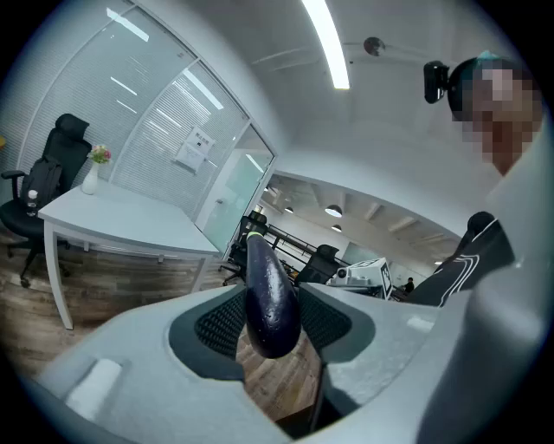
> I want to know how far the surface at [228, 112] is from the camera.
1.44 metres from the camera.
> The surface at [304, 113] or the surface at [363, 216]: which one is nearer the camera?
The surface at [304, 113], by the look of it.
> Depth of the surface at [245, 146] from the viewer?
Depth: 2.14 metres.
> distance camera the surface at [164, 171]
Estimated at 1.16 metres.
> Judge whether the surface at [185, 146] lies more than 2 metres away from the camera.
no
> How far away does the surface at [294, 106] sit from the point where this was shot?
The depth is 2.27 metres.
